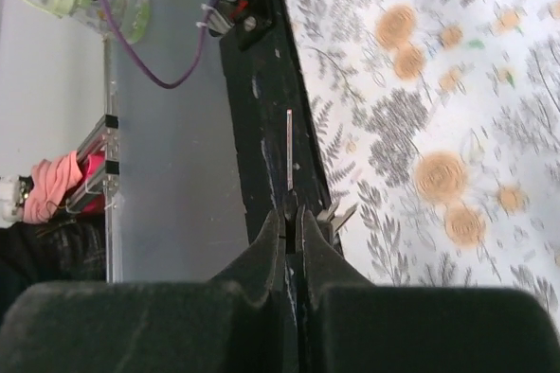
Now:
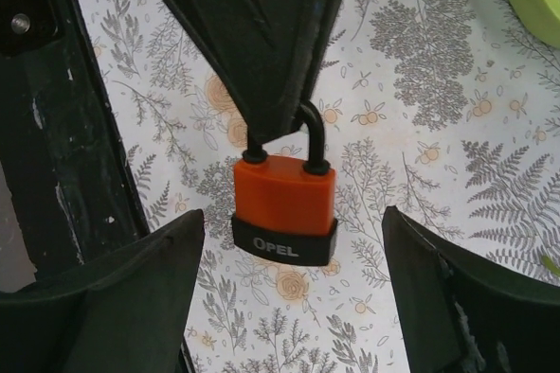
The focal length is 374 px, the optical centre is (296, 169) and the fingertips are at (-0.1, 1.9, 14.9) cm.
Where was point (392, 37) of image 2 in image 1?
out of view
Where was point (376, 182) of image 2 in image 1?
out of view
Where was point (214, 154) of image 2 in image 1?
[382, 91]
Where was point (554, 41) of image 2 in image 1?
out of view
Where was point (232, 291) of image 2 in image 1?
[396, 231]
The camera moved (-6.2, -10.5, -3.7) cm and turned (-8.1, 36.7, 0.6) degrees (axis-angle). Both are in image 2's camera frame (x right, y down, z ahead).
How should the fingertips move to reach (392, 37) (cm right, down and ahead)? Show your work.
In image 1: out of view, so can't triangulate
Estimated depth ≈ 32.6 cm
Right of the camera = (x - centre x) · depth / focal length = (392 - 296) · 32.6 / 374 = 8.4 cm
Down from the camera = (y - centre y) · depth / focal length = (37 - 169) · 32.6 / 374 = -11.5 cm
Offset = (right, down, depth) - fingertips = (8.4, -11.5, 32.6) - (-0.1, 1.9, 14.9) = (8.5, -13.4, 17.7) cm
Would the fingertips close on that exact spot? no
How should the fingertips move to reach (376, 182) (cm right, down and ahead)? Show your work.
In image 1: out of view, so can't triangulate
Estimated depth ≈ 32.8 cm
Right of the camera = (x - centre x) · depth / focal length = (376 - 296) · 32.8 / 374 = 7.0 cm
Down from the camera = (y - centre y) · depth / focal length = (182 - 169) · 32.8 / 374 = 1.1 cm
Offset = (right, down, depth) - fingertips = (7.0, 1.1, 32.8) - (-0.1, 1.9, 14.9) = (7.1, -0.8, 17.9) cm
Would the fingertips close on that exact spot? no
